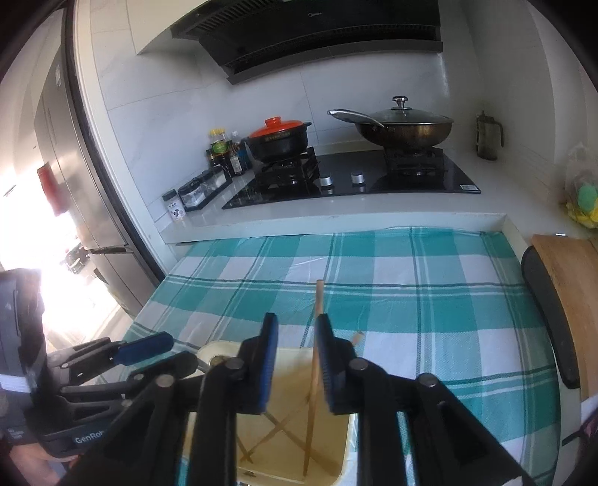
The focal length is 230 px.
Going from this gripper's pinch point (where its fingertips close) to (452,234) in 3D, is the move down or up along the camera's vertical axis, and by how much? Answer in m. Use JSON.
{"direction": "up", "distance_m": 0.088}

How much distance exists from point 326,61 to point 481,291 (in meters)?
0.952

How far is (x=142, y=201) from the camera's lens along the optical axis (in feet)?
2.089

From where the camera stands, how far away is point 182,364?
0.424ft

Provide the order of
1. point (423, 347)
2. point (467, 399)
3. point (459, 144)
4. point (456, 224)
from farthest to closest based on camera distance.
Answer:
point (459, 144) → point (456, 224) → point (423, 347) → point (467, 399)

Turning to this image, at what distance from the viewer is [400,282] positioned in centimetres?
36.9

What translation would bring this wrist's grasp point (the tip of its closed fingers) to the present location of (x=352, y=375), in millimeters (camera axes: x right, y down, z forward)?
(20, 7, -53)

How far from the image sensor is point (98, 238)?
85.4 cm

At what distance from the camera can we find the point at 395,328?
0.306m

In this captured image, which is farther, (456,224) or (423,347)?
(456,224)

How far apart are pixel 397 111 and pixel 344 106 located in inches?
13.56

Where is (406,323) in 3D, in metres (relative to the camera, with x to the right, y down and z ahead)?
(0.165, 0.096, 0.307)

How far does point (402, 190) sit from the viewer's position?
1.661 feet

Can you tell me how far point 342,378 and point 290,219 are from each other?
18.89 inches

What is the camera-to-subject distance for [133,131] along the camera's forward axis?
0.557m

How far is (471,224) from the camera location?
0.390 meters

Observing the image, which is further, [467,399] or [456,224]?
[456,224]

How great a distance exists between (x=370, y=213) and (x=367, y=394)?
17.58 inches

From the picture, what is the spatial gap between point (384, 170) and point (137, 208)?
0.802 meters

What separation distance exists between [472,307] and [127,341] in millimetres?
703

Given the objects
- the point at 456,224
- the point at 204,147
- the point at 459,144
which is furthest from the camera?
the point at 204,147

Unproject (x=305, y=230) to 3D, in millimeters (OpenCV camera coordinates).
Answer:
(23, -67, 540)

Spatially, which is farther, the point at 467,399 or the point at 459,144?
the point at 459,144

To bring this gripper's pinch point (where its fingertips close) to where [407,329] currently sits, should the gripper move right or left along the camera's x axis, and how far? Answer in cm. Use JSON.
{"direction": "right", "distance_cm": 16.3}

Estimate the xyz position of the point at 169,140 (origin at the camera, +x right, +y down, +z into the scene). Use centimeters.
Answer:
(-49.7, -47.0, 72.1)

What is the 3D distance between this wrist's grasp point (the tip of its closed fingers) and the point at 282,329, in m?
0.244

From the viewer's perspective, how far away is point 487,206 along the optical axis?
0.375m
